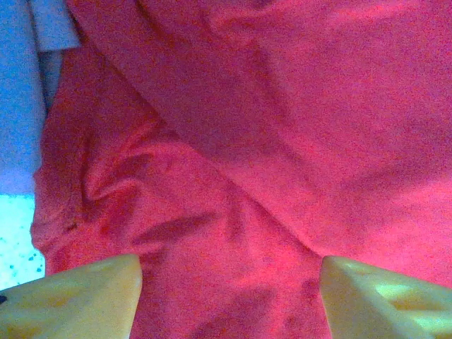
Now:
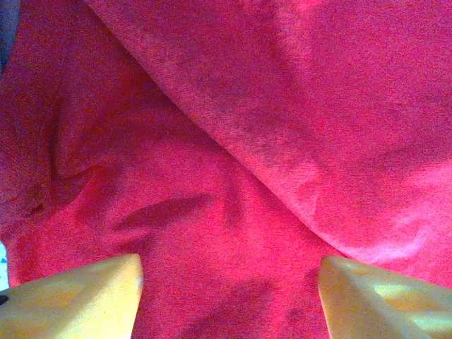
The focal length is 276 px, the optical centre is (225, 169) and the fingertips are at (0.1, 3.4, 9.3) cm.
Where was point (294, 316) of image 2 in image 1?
[292, 322]
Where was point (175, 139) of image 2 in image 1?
[184, 167]
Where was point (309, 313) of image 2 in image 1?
[306, 319]
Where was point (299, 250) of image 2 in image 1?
[294, 261]
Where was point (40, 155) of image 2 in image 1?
[74, 182]
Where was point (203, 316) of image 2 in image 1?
[208, 321]
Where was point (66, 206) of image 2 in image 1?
[93, 224]
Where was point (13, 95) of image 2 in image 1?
[54, 135]
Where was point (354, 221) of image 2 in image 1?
[344, 236]
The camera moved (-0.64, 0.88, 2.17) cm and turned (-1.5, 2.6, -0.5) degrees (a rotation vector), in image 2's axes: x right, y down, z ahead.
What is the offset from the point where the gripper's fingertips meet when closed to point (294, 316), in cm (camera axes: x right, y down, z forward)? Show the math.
Same point in image 1: (292, 322)
Lens distortion: small
With the camera's turn undone = (292, 322) rotated by (1.5, -2.6, 0.5) degrees = (277, 312)
Shift in x = 277 - 294 = -17 px
Pixels from centre = 277 - 225 = 52 px
Depth = (focal length * move right - pixels from centre * move ahead) / shift = (276 * (-0.64) - 52 * 2.17) / (-17) = (-176.64 - 112.84) / (-17) = -289.48 / (-17) = 17.0 cm
Right of the camera ≈ 4.3 cm
Down from the camera ≈ 9.2 cm
Offset = (right, down, depth) - fingertips = (4.3, 9.2, 17.0) - (0.1, 3.4, 9.3) = (4.2, 5.8, 7.7) cm
Between the fingers? no
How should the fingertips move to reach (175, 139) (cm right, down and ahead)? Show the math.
Same point in image 1: (184, 167)
Lens distortion: small
With the camera's turn undone = (184, 167) rotated by (1.5, -2.6, 0.5) degrees = (171, 159)
Shift in y = 159 - 139 = 20 px
Pixels from centre = 159 - 169 = -10 px
Depth = (focal length * move down - pixels from centre * move ahead) / shift = (276 * 0.88 - (-10) * 2.17) / 20 = (242.88 - (-21.7)) / 20 = 264.58 / 20 = 13.2 cm
Right of the camera = (x - centre x) * depth / focal length = (175 - 225) * 13.2 / 276 = -2.4 cm
Down from the camera = (y - centre y) * depth / focal length = (139 - 169) * 13.2 / 276 = -1.4 cm
Offset = (right, down, depth) - fingertips = (-2.4, -1.4, 13.2) - (0.1, 3.4, 9.3) = (-2.5, -4.8, 3.9) cm
Between the fingers? no
